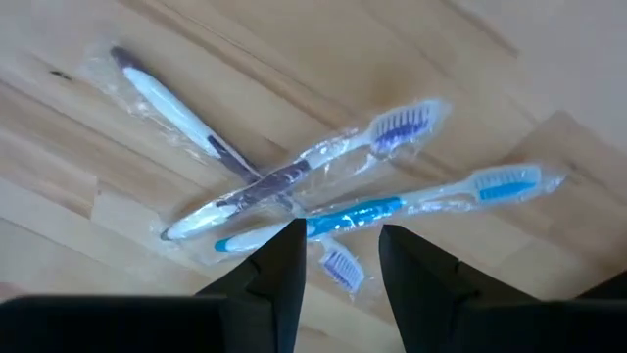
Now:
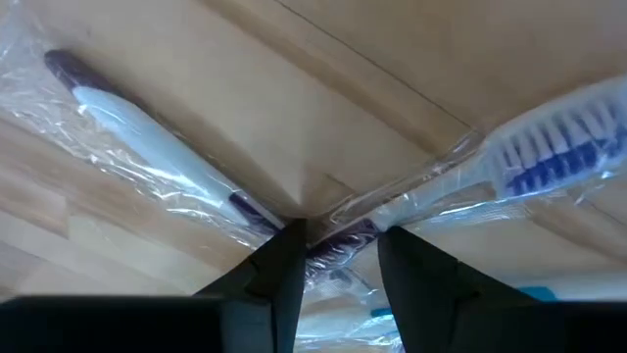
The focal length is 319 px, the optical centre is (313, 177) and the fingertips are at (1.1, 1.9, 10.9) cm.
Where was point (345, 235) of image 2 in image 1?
[285, 172]
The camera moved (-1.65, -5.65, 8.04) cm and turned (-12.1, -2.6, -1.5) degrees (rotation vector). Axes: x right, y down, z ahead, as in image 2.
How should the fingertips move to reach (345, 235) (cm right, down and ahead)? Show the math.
Same point in image 1: (285, 172)
Lens distortion: small
Without the rotation = (285, 172) rotated by (12.1, 2.6, 1.5) degrees = (300, 103)
Parallax in y = 103 - 235 = -132 px
Pixels from centre = 103 - 177 = -74 px
Depth = (focal length · move down - pixels from centre · move ahead) / parallax = (319 · (-5.65) - (-74) · 8.04) / (-132) = (-1802.35 - (-594.96)) / (-132) = -1207.39 / (-132) = 9.1 cm
Right of the camera = (x - centre x) · depth / focal length = (345 - 313) · 9.1 / 319 = 0.9 cm
Down from the camera = (y - centre y) · depth / focal length = (235 - 177) · 9.1 / 319 = 1.7 cm
Offset = (right, down, depth) - fingertips = (0.9, 1.7, 9.1) - (1.1, 1.9, 10.9) = (-0.2, -0.2, -1.8) cm
Would closing now pinch that exact spot? yes
